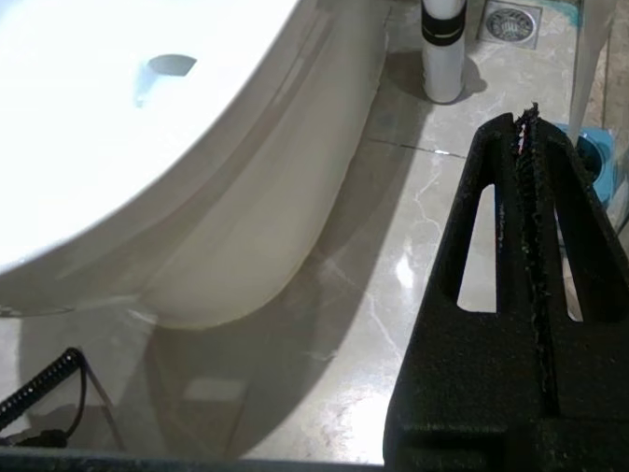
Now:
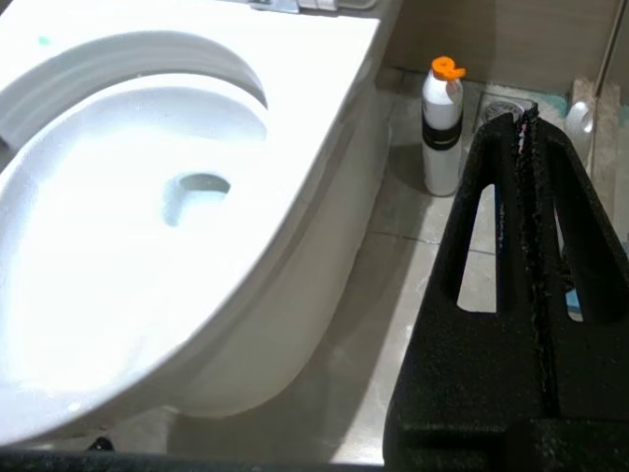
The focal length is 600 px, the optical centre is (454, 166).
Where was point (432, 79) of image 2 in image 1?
out of view
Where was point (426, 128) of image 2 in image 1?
[426, 20]
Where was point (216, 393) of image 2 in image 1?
[193, 298]
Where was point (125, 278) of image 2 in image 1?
[85, 161]
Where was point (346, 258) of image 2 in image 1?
[338, 163]
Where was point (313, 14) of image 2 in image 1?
out of view
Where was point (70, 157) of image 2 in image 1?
[20, 25]
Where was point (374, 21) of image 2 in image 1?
out of view
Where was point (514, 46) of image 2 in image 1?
out of view
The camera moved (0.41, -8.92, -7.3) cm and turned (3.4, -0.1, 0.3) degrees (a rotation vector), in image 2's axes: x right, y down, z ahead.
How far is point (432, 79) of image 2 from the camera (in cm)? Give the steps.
Match in image 1: out of view, so can't triangulate
Depth ≈ 80.5 cm
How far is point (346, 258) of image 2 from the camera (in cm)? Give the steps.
Match in image 1: (338, 163)
Lens distortion: small
Corrected for the turn = (338, 163) rotated by (-3.4, 0.1, -0.3) degrees = (339, 199)
Parallax in y = 199 − 258 = -59 px
Pixels from centre = 199 − 166 = 33 px
Depth = (focal length × move down − pixels from centre × move ahead) ÷ parallax = (600 × (-8.92) − 33 × (-7.3)) ÷ (-59) = (-5352 − (-240.9)) ÷ (-59) = -5111.1 ÷ (-59) = 86.6 cm
